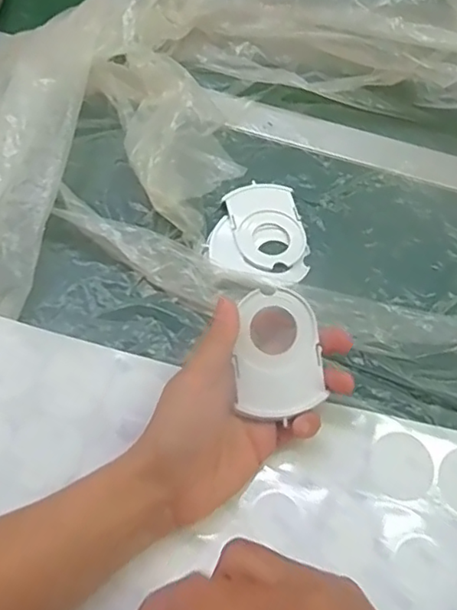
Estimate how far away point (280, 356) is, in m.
0.36
